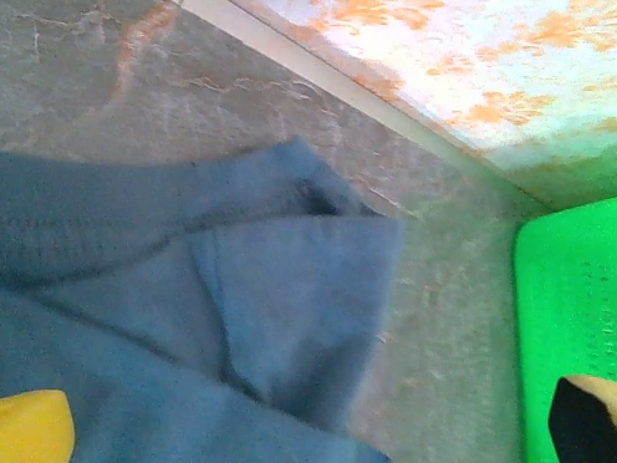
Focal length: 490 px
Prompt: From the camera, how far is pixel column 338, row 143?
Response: Around 0.227 m

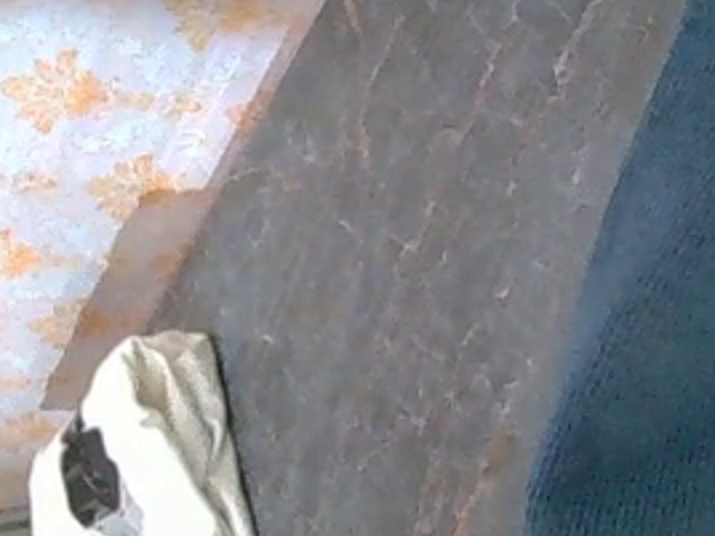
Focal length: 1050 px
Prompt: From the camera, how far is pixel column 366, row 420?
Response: Around 0.518 m

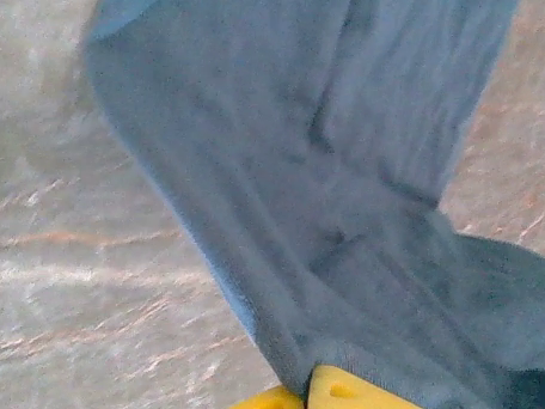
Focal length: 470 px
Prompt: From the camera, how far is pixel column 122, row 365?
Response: Around 0.209 m

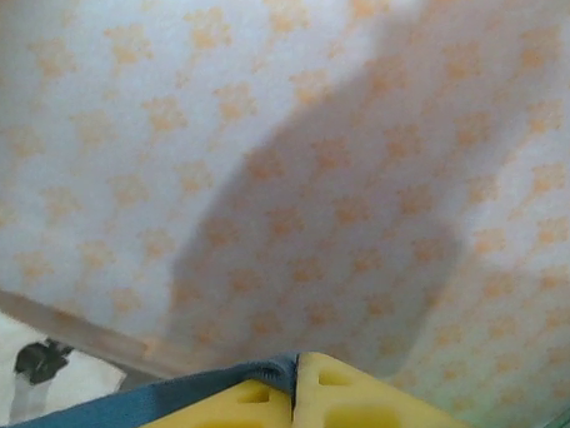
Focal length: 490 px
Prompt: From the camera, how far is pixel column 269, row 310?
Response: Around 0.792 m

